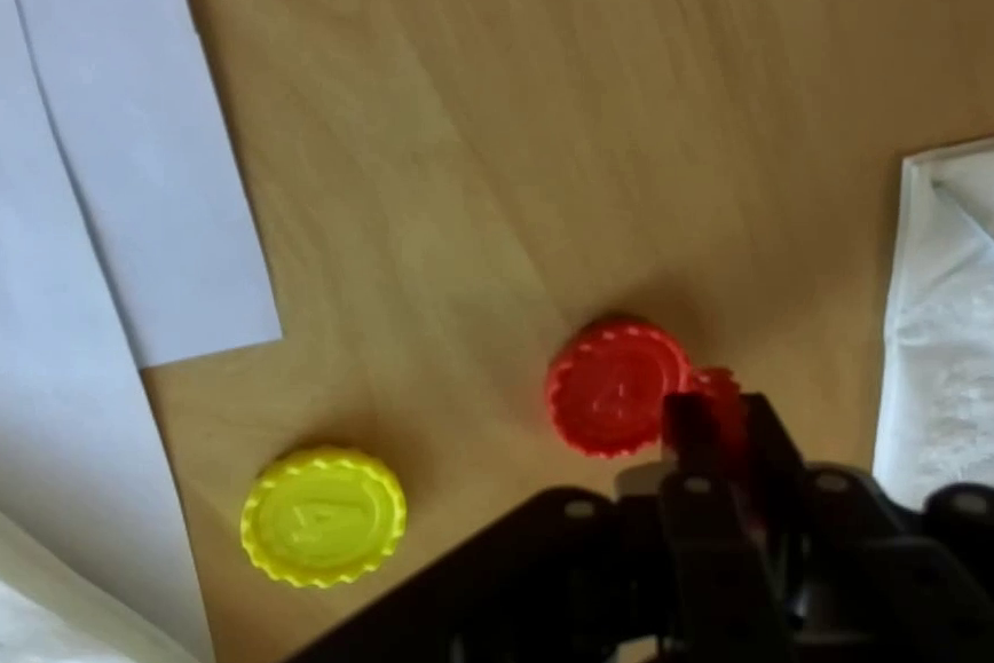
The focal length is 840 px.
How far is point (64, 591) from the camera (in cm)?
15.4
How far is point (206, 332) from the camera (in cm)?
14.7
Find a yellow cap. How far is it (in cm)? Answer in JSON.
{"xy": [324, 515], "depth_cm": 16.6}
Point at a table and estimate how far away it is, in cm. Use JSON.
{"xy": [381, 159], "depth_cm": 14.3}
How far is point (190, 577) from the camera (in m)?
0.17
